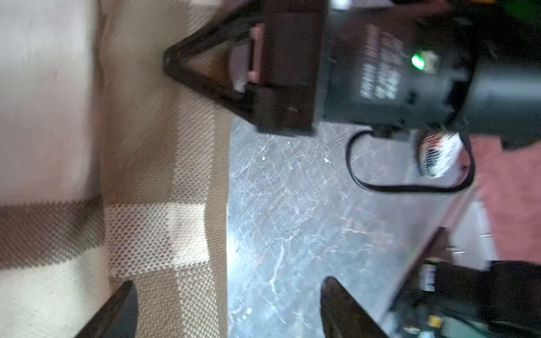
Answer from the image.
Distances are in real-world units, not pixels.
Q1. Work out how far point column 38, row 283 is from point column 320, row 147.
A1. approx. 27 cm

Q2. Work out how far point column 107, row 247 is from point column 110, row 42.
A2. approx. 11 cm

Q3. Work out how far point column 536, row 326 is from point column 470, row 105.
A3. approx. 33 cm

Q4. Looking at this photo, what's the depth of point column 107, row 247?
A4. approx. 14 cm

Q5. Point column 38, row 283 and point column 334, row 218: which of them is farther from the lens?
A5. point column 334, row 218

